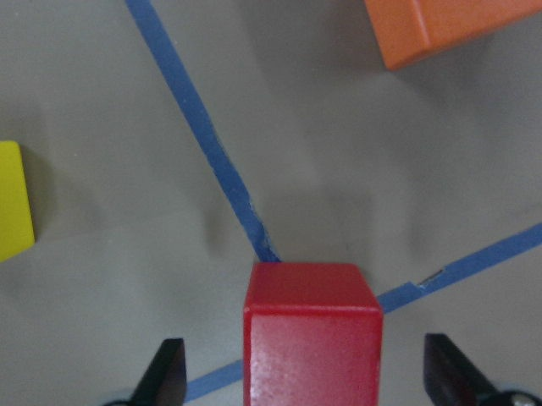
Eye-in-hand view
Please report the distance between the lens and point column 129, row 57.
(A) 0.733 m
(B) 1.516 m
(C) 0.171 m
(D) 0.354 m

C

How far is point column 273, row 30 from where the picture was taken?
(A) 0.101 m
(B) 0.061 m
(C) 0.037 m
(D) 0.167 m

D

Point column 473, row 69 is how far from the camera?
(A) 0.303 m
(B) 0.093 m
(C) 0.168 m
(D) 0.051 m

C

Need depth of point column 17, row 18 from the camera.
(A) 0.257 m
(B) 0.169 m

B

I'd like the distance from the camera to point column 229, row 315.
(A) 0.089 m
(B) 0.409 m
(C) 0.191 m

C

